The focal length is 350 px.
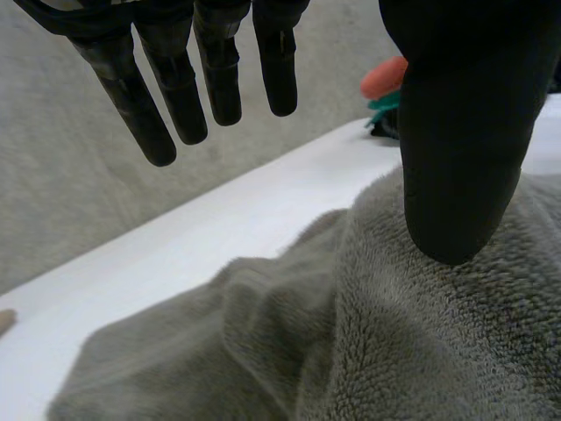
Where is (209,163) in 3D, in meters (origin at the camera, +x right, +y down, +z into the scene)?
(-0.151, -0.106, 0.729)

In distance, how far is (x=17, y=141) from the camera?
1.759 ft

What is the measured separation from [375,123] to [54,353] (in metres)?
0.604

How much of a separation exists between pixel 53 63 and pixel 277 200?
0.424 m

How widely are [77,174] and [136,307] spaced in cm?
34.5

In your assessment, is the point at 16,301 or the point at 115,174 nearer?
the point at 16,301

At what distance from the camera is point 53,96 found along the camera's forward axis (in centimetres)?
55.5

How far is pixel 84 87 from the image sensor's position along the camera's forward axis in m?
0.578

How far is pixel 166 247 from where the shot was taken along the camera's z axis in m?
0.502

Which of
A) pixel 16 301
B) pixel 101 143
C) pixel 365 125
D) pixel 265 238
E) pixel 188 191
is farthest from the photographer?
pixel 365 125

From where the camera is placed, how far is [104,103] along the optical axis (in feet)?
1.967

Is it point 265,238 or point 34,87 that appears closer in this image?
point 265,238

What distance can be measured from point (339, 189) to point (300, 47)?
0.487 metres

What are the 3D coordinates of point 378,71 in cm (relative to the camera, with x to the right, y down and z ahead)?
(16.8, -24.7, 59.5)

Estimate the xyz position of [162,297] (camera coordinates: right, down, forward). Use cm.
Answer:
(-12.6, 9.0, 36.5)

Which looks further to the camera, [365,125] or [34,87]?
[365,125]

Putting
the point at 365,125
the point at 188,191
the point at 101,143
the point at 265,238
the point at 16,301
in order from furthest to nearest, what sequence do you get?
1. the point at 365,125
2. the point at 188,191
3. the point at 101,143
4. the point at 16,301
5. the point at 265,238

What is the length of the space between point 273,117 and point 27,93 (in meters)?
0.468

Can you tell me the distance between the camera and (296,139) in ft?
2.800

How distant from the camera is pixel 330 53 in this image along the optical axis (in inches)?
34.51

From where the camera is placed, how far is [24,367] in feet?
1.058

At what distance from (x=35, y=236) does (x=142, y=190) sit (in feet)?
0.615

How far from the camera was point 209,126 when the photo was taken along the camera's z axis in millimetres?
715
